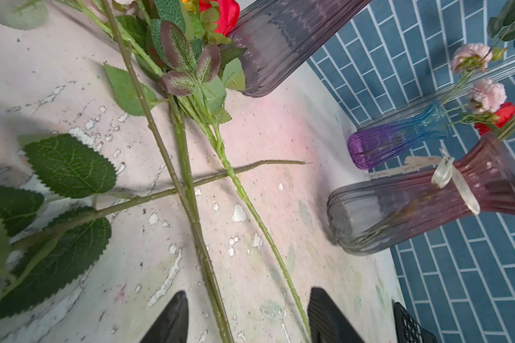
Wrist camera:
Query: Dragging the leaf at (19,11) to the right in the image: toward the centre or away from the centre?
Result: toward the centre
Query: Suppose the leaf moved straight down the image without any sideways drift. Would it end up in the left half of the frame?
Result: yes
